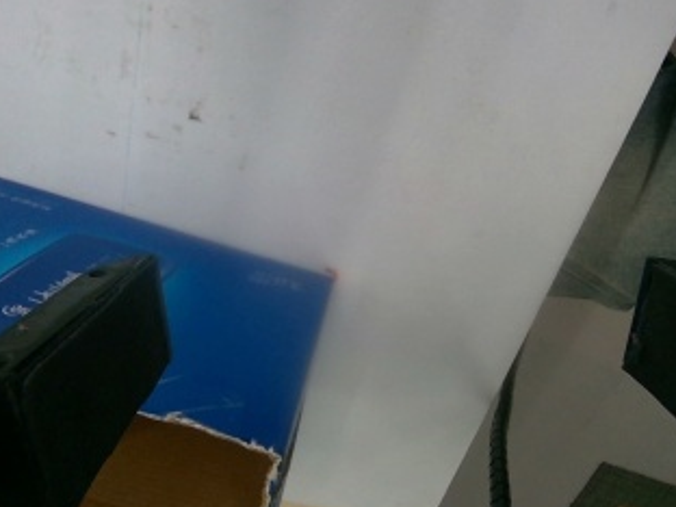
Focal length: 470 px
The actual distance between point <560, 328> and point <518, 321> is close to 77.4 cm.
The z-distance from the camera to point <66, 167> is 32.2 cm.
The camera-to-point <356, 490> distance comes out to 40.3 cm.
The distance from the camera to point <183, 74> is 29.1 cm.
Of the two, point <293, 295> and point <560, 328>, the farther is point <560, 328>.
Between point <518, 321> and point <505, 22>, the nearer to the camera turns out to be point <505, 22>.
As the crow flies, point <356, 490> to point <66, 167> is 34.0 cm.
